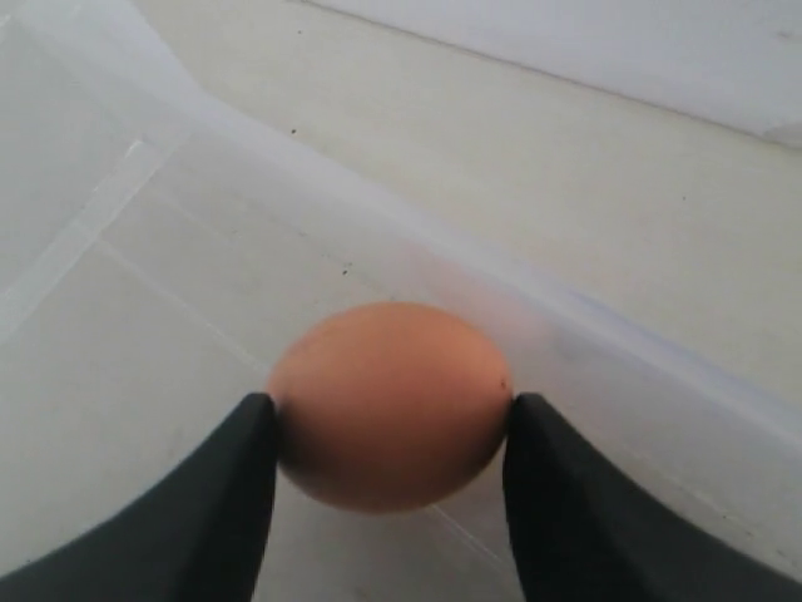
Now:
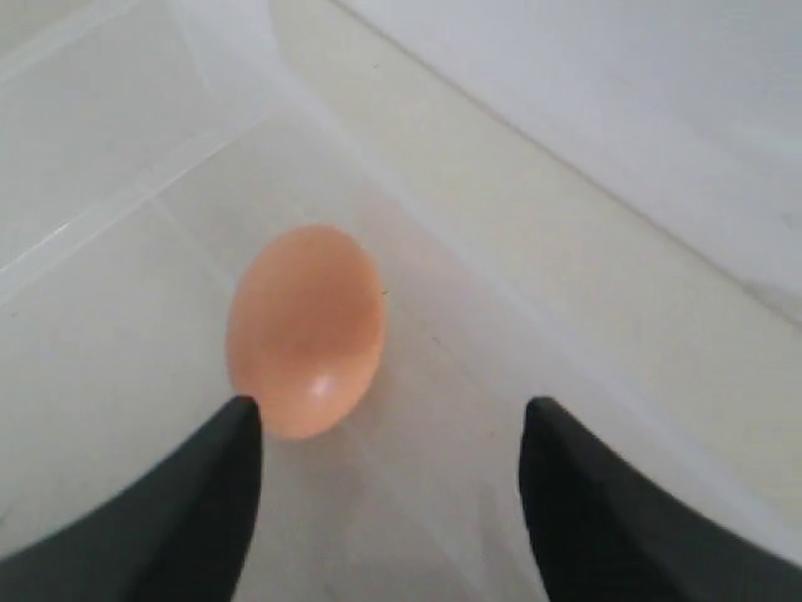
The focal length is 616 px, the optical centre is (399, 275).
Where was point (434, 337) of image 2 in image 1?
[393, 284]
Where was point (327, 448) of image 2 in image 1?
hidden
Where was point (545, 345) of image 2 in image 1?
[520, 260]
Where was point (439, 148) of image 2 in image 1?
[365, 79]
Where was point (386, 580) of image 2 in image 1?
[384, 565]
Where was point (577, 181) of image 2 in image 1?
[523, 70]
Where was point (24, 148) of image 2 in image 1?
out of view
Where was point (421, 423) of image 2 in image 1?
hidden
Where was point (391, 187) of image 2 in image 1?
[321, 135]
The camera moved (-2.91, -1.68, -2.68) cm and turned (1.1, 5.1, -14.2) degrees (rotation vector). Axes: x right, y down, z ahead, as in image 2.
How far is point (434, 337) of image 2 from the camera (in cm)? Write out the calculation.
In image 1: (393, 284)
Lens distortion: small
With the camera's turn undone = (393, 284) rotated by (-1.1, -5.1, 14.2) degrees = (335, 287)
Disparity in x = 335 - 434 = -99 px
Pixels from centre = 335 - 399 = -64 px
Depth = (focal length * move right - pixels from centre * move ahead) / disparity = (616 * (-2.91) - (-64) * (-2.68)) / (-99) = (-1792.56 - 171.52) / (-99) = -1964.08 / (-99) = 19.8 cm
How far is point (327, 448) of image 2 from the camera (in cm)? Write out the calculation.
In image 1: hidden, so can't triangulate
Estimated depth: about 18.4 cm
